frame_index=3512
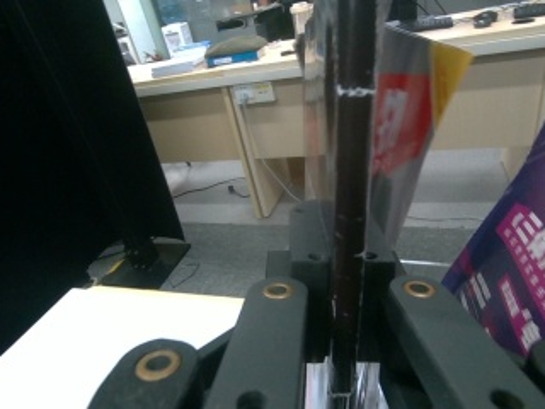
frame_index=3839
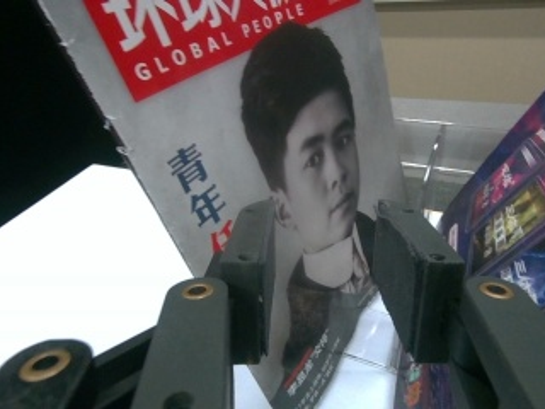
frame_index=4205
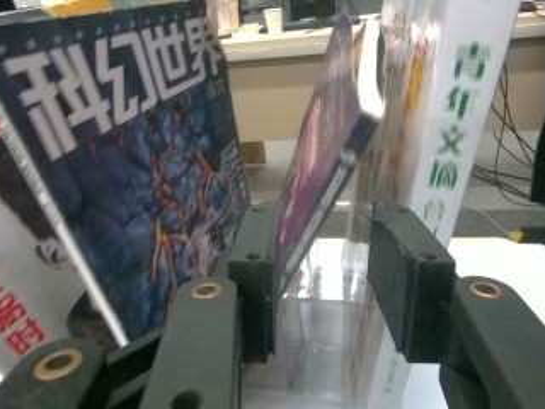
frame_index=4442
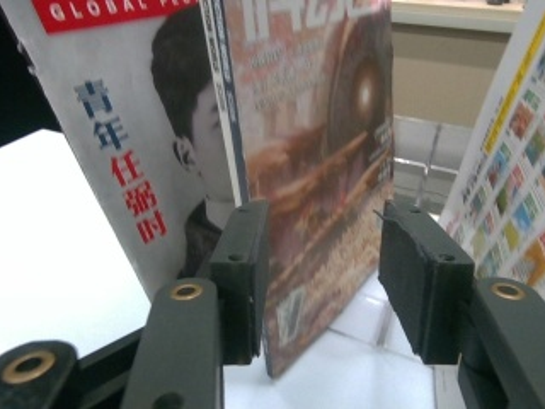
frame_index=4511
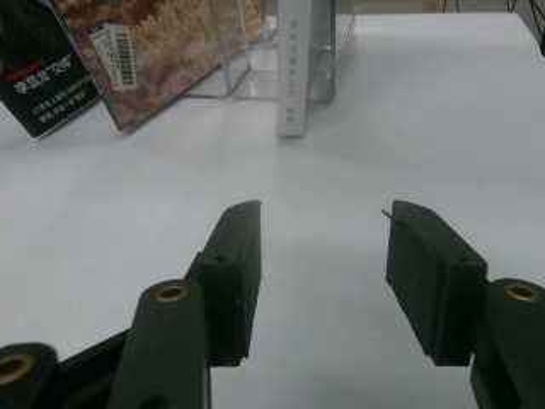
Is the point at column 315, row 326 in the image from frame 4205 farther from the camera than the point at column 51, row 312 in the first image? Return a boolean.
False
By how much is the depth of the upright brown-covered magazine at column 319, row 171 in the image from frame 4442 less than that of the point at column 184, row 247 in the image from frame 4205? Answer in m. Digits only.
0.04
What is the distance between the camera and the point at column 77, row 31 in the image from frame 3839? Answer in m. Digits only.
0.12
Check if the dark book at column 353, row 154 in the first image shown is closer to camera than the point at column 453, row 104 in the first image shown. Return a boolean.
True
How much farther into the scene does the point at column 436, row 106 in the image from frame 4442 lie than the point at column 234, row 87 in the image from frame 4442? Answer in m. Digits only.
1.23
